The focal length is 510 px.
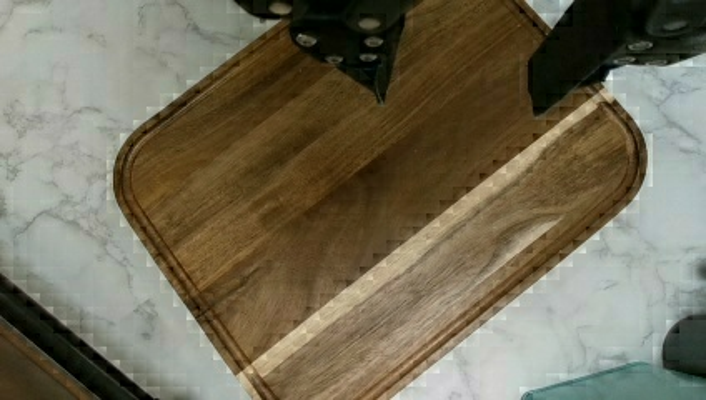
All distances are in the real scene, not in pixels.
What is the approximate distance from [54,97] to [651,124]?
0.536 m

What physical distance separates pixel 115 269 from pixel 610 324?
42.0 cm

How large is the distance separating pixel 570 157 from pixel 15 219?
1.604ft

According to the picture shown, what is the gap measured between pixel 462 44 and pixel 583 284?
23.0 centimetres

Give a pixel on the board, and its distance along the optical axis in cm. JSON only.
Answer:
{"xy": [348, 224], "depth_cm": 43.5}

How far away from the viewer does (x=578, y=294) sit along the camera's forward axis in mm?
424

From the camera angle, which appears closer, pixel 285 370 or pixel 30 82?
pixel 285 370

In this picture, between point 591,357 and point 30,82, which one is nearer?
point 591,357

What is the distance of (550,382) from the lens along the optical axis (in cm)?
41.4

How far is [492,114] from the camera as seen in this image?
0.446m

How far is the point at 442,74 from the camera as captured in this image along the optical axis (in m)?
0.454

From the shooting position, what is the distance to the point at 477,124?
44.5 cm

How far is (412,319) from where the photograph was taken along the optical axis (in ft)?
1.378

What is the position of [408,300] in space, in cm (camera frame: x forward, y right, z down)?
(42.2, 4.0, 8.7)

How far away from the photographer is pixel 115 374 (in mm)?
361

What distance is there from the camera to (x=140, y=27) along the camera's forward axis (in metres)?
0.482

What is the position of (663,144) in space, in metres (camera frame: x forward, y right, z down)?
(0.445, 0.261, -0.044)
